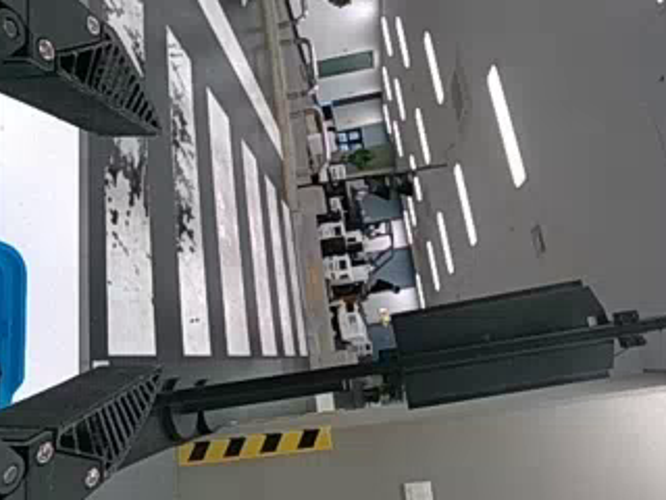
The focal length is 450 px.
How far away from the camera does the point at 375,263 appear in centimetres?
870.8

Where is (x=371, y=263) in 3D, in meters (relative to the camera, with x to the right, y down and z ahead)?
(0.729, 0.261, 8.722)

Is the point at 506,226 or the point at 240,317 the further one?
the point at 506,226

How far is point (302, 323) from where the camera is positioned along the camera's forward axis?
632.5cm

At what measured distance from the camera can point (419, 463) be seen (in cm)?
205.5

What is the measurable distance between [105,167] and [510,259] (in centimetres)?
394.6

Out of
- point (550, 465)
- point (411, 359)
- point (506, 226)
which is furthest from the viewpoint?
point (506, 226)

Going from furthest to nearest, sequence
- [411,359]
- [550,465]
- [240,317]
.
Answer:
[240,317]
[550,465]
[411,359]

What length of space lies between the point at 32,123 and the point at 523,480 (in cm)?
220.2

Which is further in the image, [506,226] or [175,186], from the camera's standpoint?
[506,226]

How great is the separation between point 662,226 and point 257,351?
2.997 metres

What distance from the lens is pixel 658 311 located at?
256.3 centimetres

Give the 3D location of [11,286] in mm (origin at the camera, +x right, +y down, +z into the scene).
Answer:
(-277, 32, 379)

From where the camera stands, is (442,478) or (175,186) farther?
(175,186)

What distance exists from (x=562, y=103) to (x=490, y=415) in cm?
236.3

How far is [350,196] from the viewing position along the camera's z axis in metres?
8.733

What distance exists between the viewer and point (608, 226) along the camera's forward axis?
9.567ft

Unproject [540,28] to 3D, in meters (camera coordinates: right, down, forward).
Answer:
(1.561, -1.676, 3.424)

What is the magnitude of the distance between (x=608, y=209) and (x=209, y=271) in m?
2.642

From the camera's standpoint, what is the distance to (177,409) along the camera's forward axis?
7.324ft

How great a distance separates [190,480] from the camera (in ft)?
7.116

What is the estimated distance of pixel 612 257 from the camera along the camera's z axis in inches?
115.34

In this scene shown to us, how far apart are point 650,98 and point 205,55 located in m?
3.280
